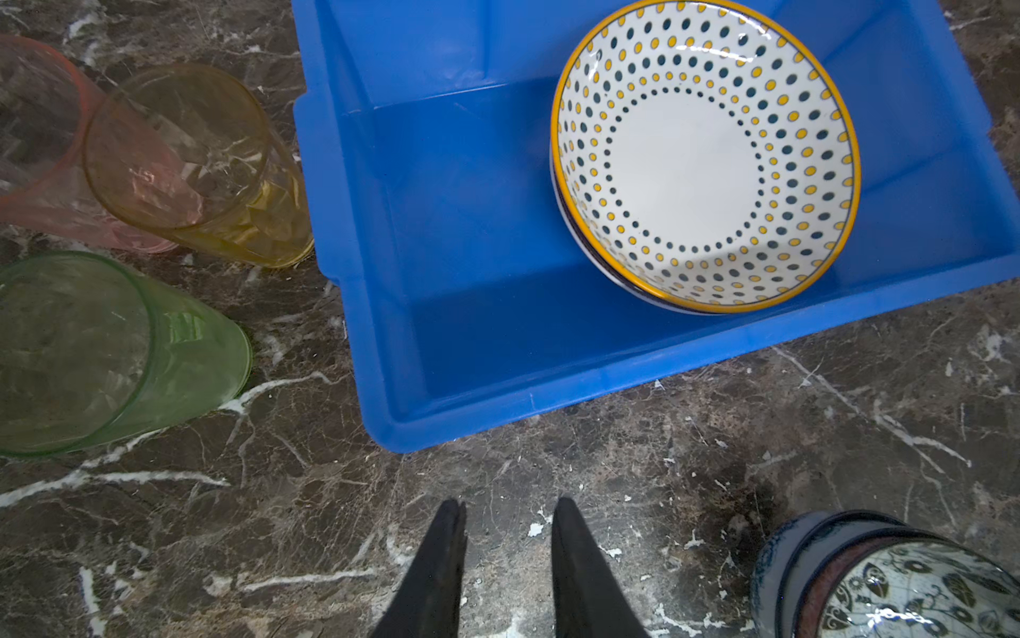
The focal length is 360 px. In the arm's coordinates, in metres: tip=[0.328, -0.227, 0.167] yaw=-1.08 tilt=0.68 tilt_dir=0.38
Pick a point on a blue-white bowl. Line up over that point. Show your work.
Blue-white bowl: at (773, 568)
Where the gripper would land: (481, 448)
Offset right in the image ≈ 0.166 m
Offset up in the image ≈ -0.058 m
Image right, in the arm's axes = (cos(yaw), sin(yaw)) = (cos(-1.08), sin(-1.08)) = (0.471, -0.882)
Image up, in the arm's axes = (-sin(yaw), cos(yaw)) = (0.882, 0.471)
Move = offset right × image right + offset up × image up = 0.166 × (0.471, -0.882) + (-0.058) × (0.882, 0.471) = (0.027, -0.174) m
Target = tip + move = (0.328, -0.227) + (0.027, -0.174) = (0.355, -0.401) m
Length of the move = √(0.027² + (-0.174)²) = 0.176 m
Lined up before moving (within 0.02 m)? 0.176 ≥ 0.02, so no
